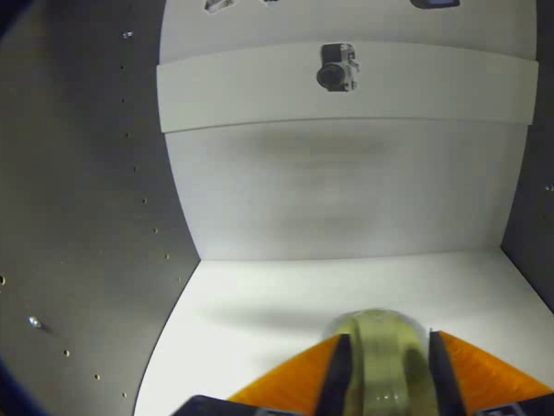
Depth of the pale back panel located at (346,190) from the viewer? Looks like 269 millimetres.
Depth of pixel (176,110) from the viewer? Looks like 261 millimetres.
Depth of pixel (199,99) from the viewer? Looks like 253 millimetres.
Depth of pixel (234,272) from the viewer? Looks like 315 millimetres.
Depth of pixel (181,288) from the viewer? Looks like 291 millimetres.
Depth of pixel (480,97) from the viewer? Looks like 199 millimetres.
